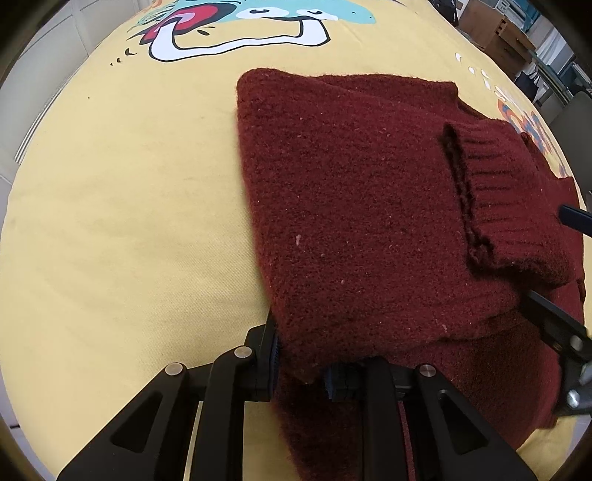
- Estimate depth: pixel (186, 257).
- 10.9 cm
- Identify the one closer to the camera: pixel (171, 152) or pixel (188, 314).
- Pixel (188, 314)
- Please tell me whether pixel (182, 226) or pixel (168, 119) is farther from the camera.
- Pixel (168, 119)
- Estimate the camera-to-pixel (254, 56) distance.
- 17.0 cm
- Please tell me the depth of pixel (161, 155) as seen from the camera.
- 12.3 cm
